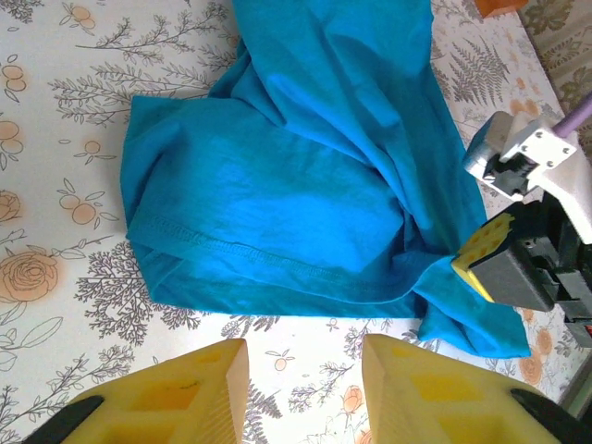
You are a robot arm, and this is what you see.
nearer item, the t-shirt at (277, 176) vs pixel (433, 280): t-shirt at (277, 176)
the stitched hem at (240, 248) camera distance (inches): 9.1
pixel (476, 51) depth (inches): 18.8
distance from camera to pixel (327, 402) (inches): 10.0
estimated 3D distance, the stitched hem at (240, 248) to pixel (521, 82) (inches): 20.2
Euclidean distance the t-shirt at (277, 176) to pixel (275, 143) (inches): 0.8
pixel (338, 105) distance to camera (inches): 9.3
pixel (389, 62) vs pixel (275, 143) farther: pixel (389, 62)
